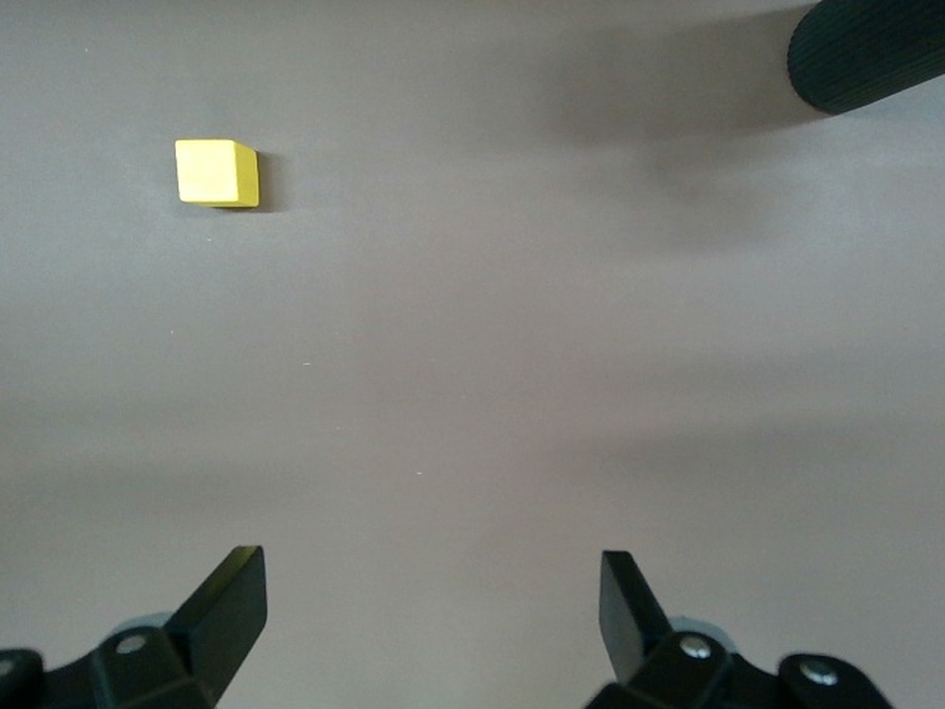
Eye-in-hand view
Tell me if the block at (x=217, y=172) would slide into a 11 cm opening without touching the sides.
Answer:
Yes.
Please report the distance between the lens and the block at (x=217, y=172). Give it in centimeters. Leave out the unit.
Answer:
46.6
